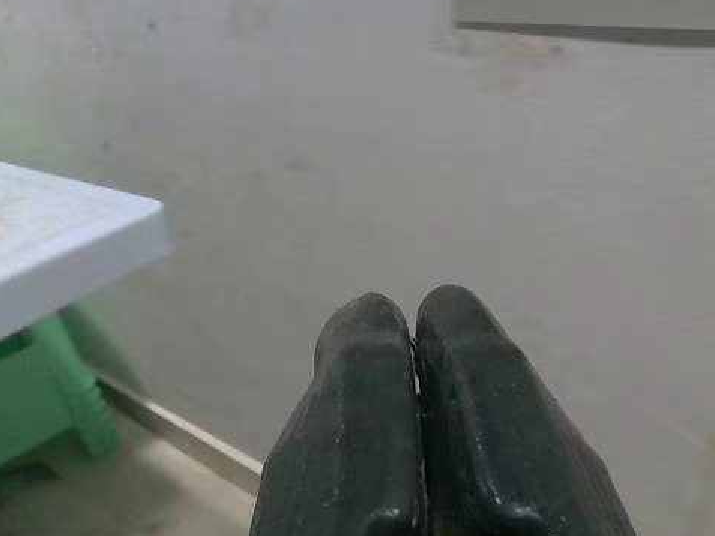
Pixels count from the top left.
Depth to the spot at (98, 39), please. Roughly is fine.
It's 84 cm away.

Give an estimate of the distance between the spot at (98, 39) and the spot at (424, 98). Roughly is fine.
Somewhere around 53 cm.

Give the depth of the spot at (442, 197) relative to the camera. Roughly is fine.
59 cm.

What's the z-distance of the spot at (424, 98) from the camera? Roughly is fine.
The camera is 56 cm from the spot at (424, 98).

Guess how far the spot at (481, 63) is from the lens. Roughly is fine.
Estimated at 51 cm.

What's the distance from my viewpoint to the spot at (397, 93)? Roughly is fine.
Approximately 57 cm.

